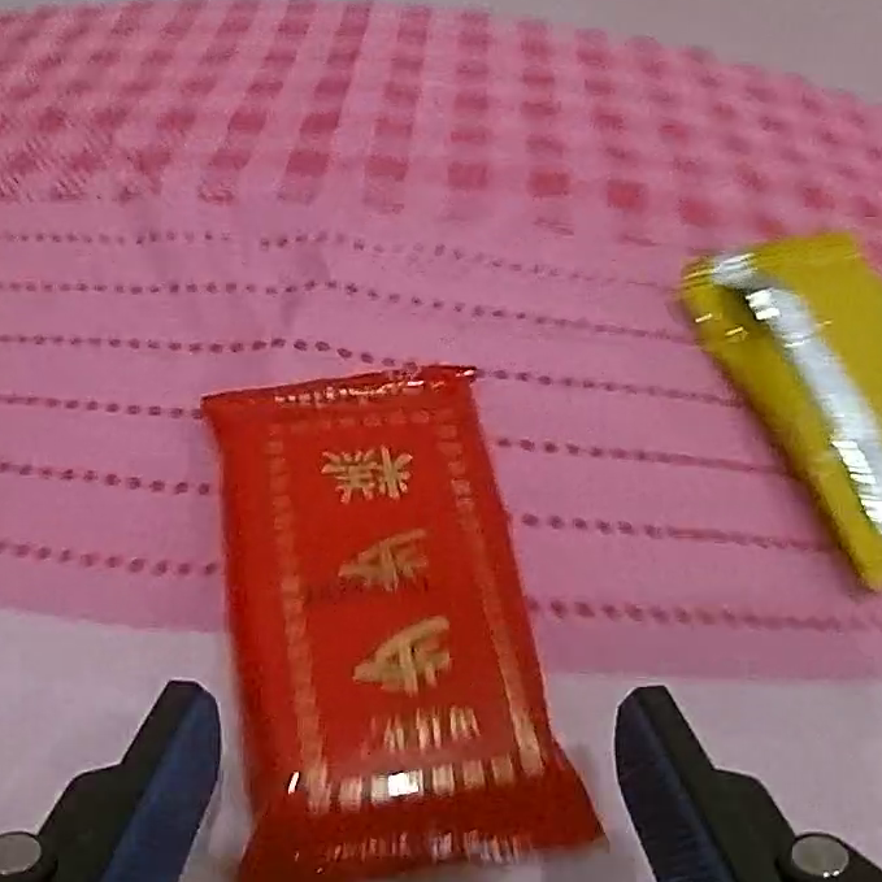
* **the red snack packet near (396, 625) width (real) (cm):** 5.5
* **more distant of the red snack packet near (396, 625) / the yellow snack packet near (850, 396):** yellow snack packet
